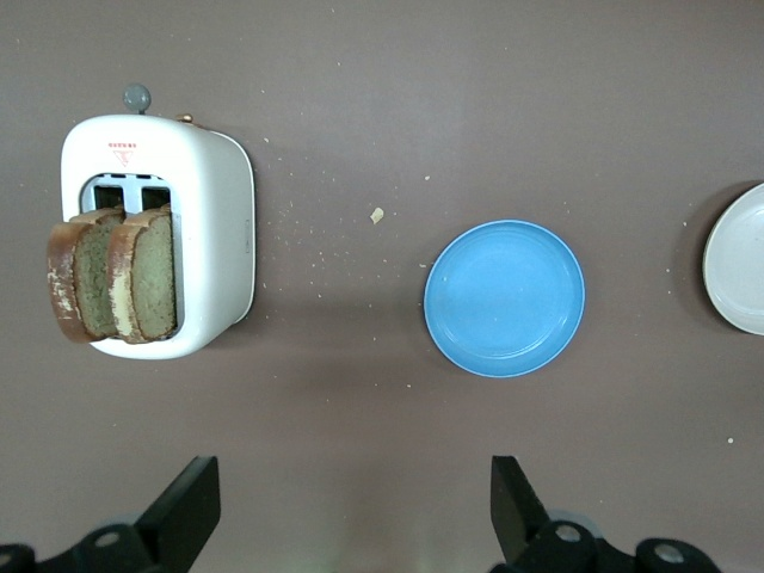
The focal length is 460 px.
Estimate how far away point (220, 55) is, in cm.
52.3
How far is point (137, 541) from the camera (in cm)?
10.3
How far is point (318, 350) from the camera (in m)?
0.60
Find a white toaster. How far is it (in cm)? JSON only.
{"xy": [214, 239], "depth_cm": 42.9}
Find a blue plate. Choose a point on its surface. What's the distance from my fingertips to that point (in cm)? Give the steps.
Where the fingertips would meet: at (356, 466), depth ~ 16.4 cm
Blue plate: at (506, 297), depth ~ 58.3 cm
Ahead = object depth - fingertip depth = 58.3 - 16.4 = 41.9 cm
Right of the fingertips ~ 16.3 cm
Down from the fingertips ~ -5.4 cm
Distance = sqrt(ahead**2 + right**2 + down**2) = sqrt(41.9**2 + 16.3**2 + (-5.4)**2) = 45.3 cm
